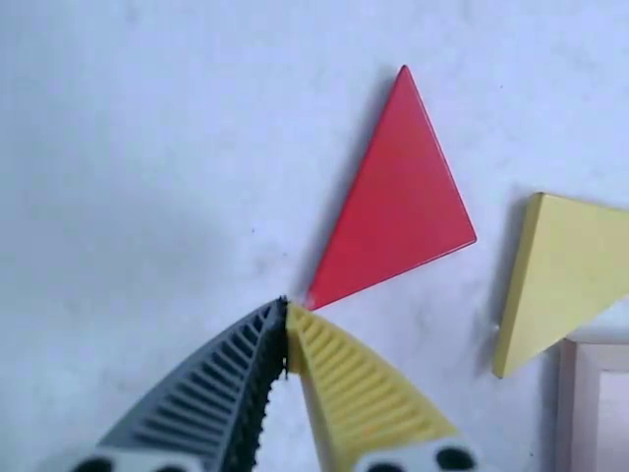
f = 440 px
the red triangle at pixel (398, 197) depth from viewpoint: 15.1 cm
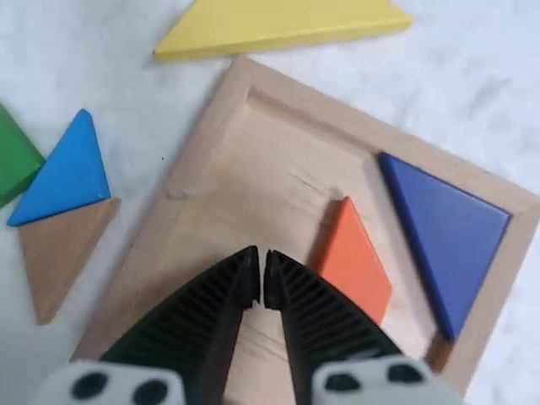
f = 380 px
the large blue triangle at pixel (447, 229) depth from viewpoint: 12.9 cm
